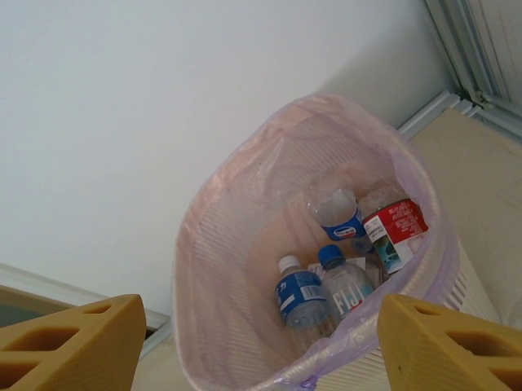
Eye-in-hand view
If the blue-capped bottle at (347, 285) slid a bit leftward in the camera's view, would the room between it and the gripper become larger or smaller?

smaller

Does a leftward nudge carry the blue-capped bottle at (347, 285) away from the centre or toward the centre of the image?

toward the centre

